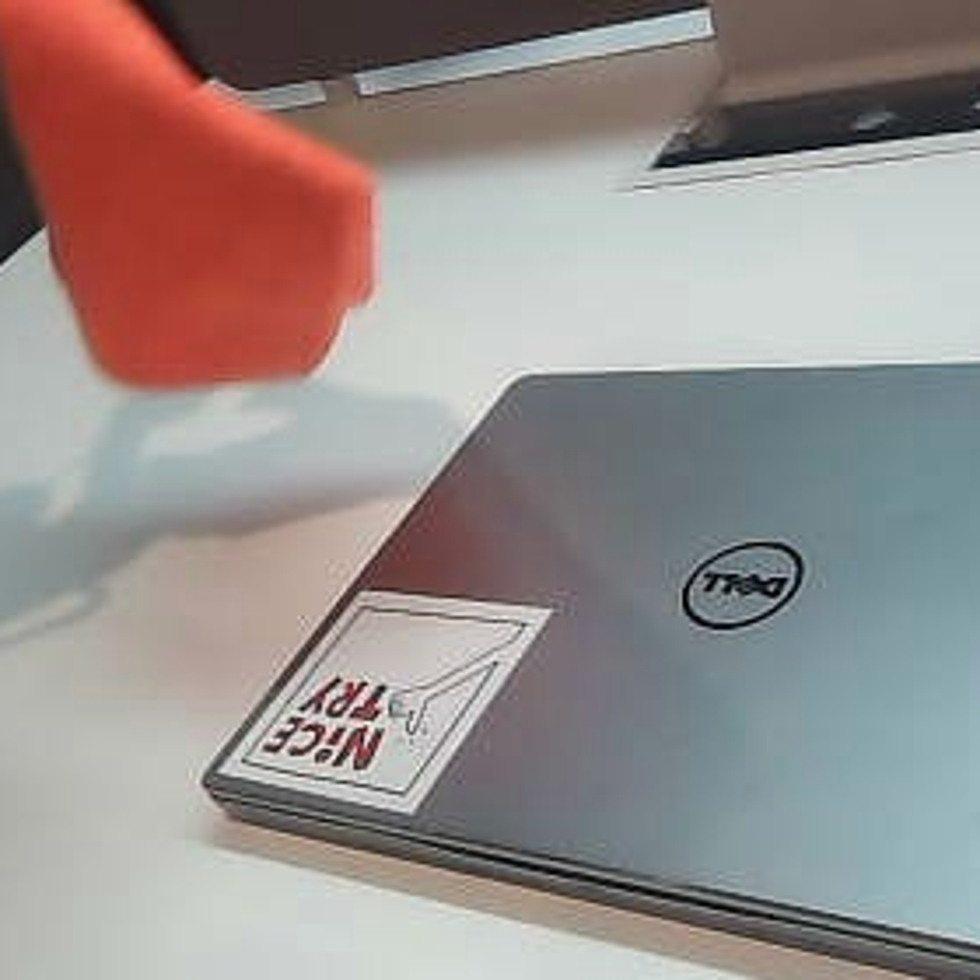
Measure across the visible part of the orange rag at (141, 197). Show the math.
True span ≈ 14.0 cm
Endpoints: (4, 93), (330, 341)
Span in pixels = √((330 - 4)² + (341 - 93)²) = 410 px
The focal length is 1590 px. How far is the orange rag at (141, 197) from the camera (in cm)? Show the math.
Distance from the camera = focal length × true span / span in pixels = 1590 × 14.0 / 410 = 54.3 cm
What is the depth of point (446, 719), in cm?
51.6
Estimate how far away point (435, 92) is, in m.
1.023
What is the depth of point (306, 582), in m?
0.650
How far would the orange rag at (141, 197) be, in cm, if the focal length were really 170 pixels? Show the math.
Distance from the camera = focal length × true span / span in pixels = 170 × 14.0 / 410 = 5.8 cm
